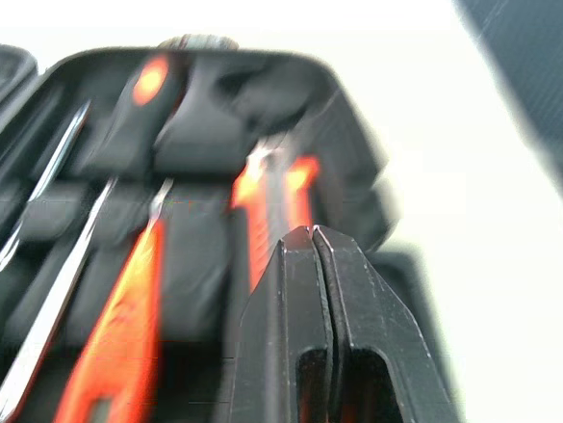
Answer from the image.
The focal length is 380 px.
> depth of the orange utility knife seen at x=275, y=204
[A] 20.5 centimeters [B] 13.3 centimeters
[B] 13.3 centimeters
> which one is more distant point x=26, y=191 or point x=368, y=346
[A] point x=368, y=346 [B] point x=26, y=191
[B] point x=26, y=191
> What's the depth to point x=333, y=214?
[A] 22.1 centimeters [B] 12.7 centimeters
[B] 12.7 centimeters
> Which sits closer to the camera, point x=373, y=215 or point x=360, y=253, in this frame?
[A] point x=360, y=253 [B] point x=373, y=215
[A] point x=360, y=253
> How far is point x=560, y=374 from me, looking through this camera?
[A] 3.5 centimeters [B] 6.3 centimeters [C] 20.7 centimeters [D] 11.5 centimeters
[D] 11.5 centimeters
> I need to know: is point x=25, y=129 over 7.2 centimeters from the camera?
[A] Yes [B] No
[A] Yes
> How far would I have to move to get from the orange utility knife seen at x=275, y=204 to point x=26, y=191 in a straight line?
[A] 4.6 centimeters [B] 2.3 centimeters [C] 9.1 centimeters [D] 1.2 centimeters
[C] 9.1 centimeters
